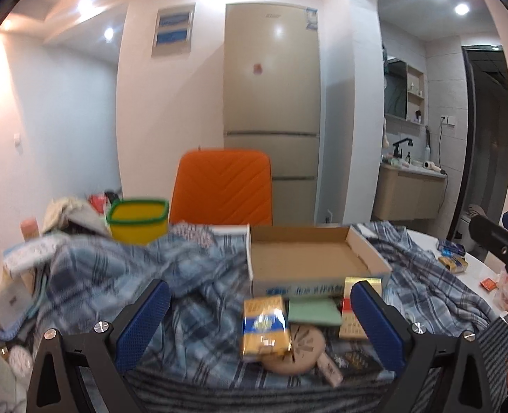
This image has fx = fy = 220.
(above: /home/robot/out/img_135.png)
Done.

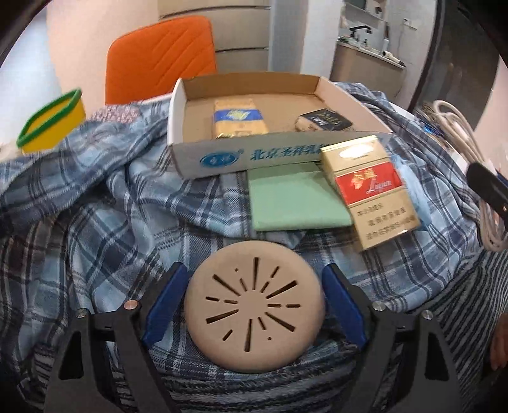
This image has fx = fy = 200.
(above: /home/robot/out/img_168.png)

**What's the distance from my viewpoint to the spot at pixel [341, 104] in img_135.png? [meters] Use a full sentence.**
The spot at pixel [341, 104] in img_135.png appears at a camera distance of 1.27m.

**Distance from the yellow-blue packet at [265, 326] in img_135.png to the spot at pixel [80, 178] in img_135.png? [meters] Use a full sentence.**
In the real scene, the spot at pixel [80, 178] in img_135.png and the yellow-blue packet at [265, 326] in img_135.png are separated by 3.24m, point to point.

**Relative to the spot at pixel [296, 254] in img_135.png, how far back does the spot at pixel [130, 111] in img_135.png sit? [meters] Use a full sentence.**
From the camera, the spot at pixel [130, 111] in img_135.png is more distant than the spot at pixel [296, 254] in img_135.png by 0.95m.

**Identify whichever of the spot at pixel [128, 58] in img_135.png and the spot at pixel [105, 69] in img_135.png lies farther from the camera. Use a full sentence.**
Checking the spot at pixel [128, 58] in img_135.png against the spot at pixel [105, 69] in img_135.png, the farther from the camera turns out to be the spot at pixel [105, 69] in img_135.png.

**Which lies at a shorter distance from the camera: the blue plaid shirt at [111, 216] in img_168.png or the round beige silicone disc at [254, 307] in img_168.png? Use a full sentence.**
Of the blue plaid shirt at [111, 216] in img_168.png and the round beige silicone disc at [254, 307] in img_168.png, the camera is closer to the round beige silicone disc.

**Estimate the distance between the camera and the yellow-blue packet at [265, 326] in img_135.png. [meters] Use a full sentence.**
The z-distance from the camera to the yellow-blue packet at [265, 326] in img_135.png is 0.22m.

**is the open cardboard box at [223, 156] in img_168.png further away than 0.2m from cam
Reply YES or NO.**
NO

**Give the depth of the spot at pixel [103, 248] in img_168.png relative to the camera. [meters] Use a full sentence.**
From the lens, the spot at pixel [103, 248] in img_168.png is about 0.12m away.

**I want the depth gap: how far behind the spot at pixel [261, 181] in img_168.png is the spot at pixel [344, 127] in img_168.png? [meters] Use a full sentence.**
Relative to the camera, the spot at pixel [344, 127] in img_168.png is deeper than the spot at pixel [261, 181] in img_168.png by 0.05m.

